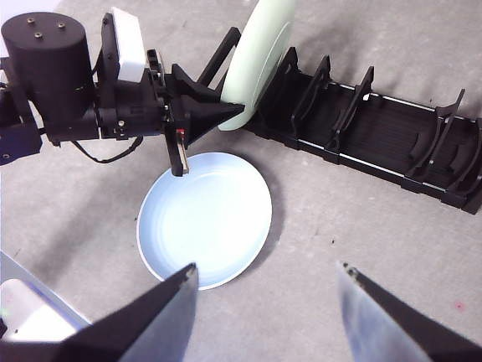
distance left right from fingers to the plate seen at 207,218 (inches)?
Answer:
Estimate: 3.8 in to the left.
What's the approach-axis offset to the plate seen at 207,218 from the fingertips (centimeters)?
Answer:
38.3 cm or so.
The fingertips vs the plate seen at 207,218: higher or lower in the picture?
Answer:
The fingertips are lower in the picture.
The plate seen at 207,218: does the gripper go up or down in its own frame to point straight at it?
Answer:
You'd move down.
